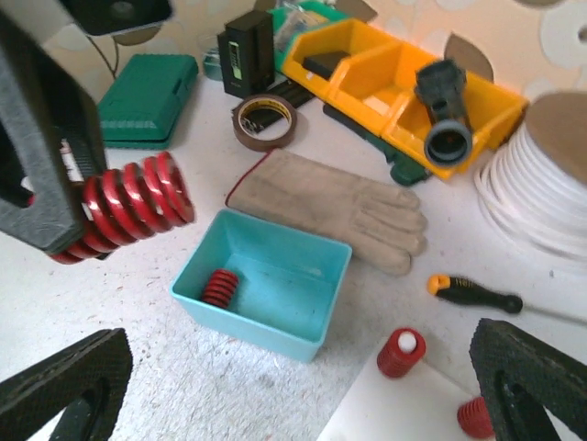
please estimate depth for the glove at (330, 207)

0.449m

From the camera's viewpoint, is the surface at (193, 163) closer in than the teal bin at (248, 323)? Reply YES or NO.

NO

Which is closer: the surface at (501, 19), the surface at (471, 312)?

the surface at (471, 312)

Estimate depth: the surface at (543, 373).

0.067m

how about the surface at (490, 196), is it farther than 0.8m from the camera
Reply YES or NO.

NO

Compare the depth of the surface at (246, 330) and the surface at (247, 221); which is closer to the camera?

the surface at (246, 330)

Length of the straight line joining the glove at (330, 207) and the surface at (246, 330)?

0.194m

